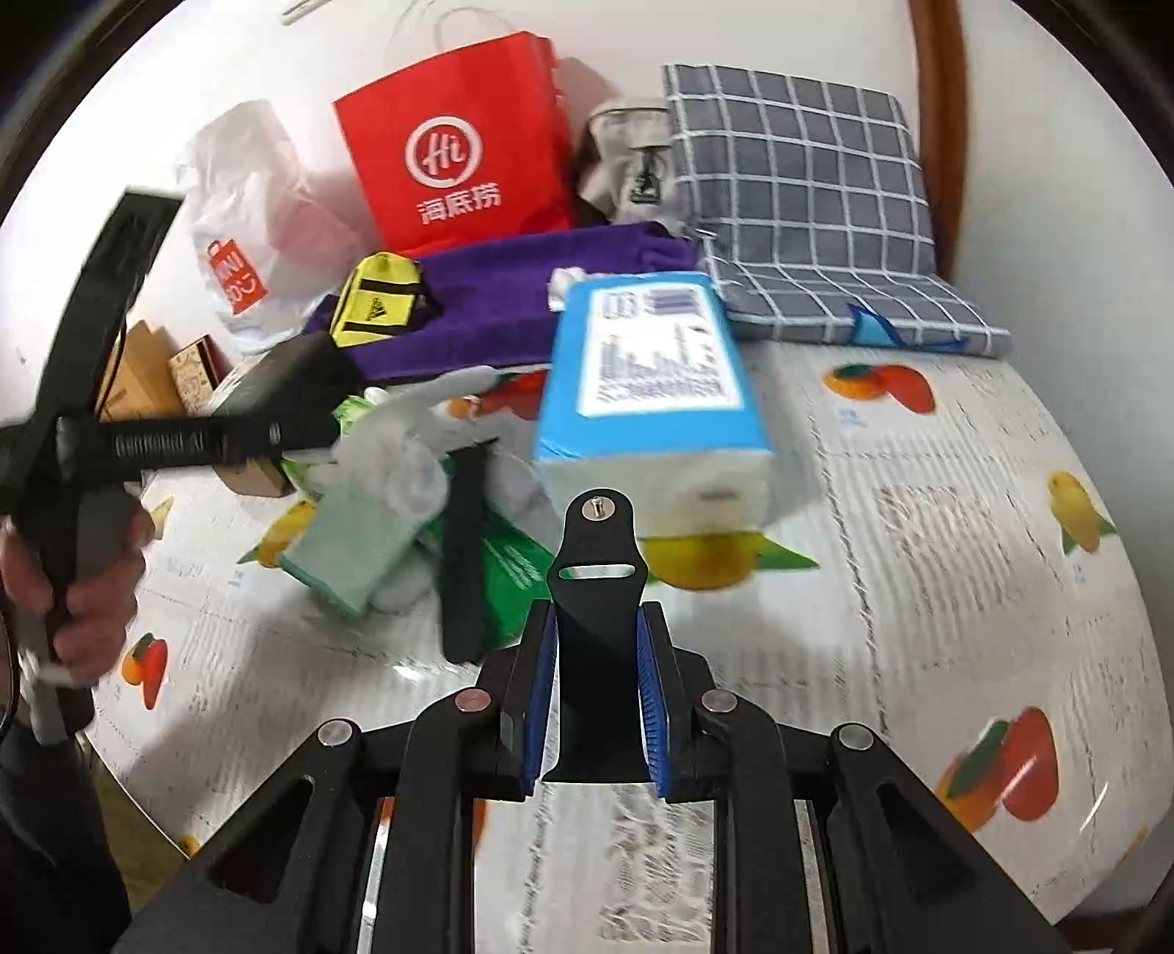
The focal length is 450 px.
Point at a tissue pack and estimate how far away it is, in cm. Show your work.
Position in the image: (650, 412)
Endpoints: (540, 413), (753, 398)
Apparent size = √((753 - 540)² + (413 - 398)²) = 214 px
Physical size ≈ 8.6 cm
Depth = focal length · physical size / apparent size = 450 · 8.6 / 214 = 18.1 cm
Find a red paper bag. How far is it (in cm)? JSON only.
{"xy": [458, 144], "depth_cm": 34.5}
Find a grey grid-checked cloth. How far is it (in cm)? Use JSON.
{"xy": [800, 177], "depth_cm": 30.5}
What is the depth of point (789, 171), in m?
0.30
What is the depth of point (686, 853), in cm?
11.5
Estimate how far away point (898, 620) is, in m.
0.15
